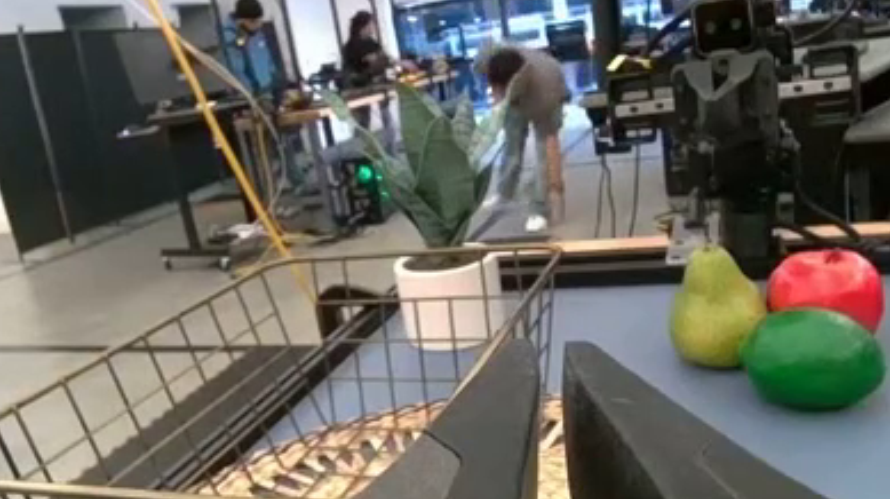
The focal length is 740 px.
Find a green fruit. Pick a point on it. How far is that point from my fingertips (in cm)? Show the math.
Where the fingertips would meet: pixel (548, 384), depth ~ 11.0 cm
Green fruit: pixel (811, 353), depth ~ 46.0 cm
Forward = object depth - fingertip depth = 46.0 - 11.0 = 35.0 cm
Right of the fingertips ~ 19.6 cm
Down from the fingertips ~ 4.3 cm
Total distance = sqrt(forward**2 + right**2 + down**2) = sqrt(35.0**2 + 19.6**2 + 4.3**2) = 40.3 cm
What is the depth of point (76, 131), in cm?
485.9
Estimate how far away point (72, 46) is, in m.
4.813
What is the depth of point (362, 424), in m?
0.545
